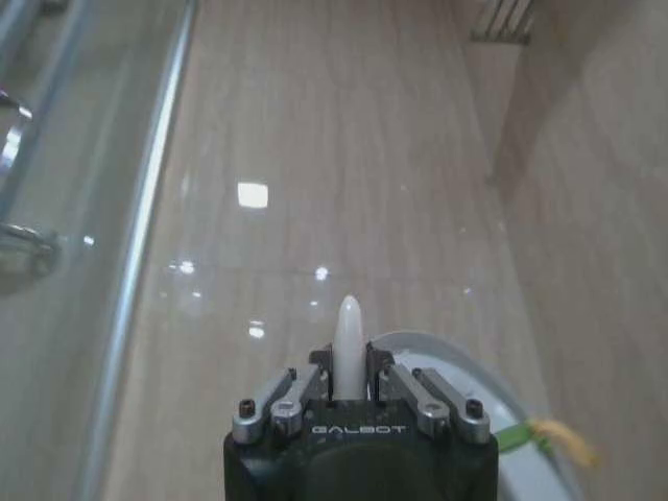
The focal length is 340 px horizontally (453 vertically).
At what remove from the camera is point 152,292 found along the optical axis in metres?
0.867

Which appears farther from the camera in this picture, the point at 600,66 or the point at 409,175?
the point at 409,175

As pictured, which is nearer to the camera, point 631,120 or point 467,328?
point 631,120

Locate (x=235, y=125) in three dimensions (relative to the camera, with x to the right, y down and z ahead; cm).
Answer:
(-33.9, -32.3, 113.4)

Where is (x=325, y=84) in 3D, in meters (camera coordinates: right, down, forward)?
(-0.043, -0.487, 1.289)

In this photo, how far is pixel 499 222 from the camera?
114.6 cm

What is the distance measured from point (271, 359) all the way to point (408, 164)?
0.691 m

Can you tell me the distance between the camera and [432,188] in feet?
3.811

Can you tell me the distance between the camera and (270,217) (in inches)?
39.89

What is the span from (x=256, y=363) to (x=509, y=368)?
0.692 m

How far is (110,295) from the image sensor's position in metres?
0.797

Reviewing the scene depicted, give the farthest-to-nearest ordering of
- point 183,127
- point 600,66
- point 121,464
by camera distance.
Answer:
point 183,127 → point 600,66 → point 121,464

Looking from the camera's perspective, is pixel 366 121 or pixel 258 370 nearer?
pixel 258 370

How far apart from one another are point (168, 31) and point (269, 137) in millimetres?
426

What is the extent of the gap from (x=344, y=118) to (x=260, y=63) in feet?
1.203

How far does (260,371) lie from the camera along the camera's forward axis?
2.717 feet

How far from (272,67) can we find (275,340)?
81.5 centimetres

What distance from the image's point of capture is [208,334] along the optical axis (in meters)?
0.846

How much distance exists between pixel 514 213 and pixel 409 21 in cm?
87.2

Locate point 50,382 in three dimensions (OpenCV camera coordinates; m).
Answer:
(-0.541, 0.182, 0.638)

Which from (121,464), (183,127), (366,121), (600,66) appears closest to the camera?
(121,464)

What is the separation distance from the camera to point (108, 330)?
0.774m

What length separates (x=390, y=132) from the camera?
4.061 ft
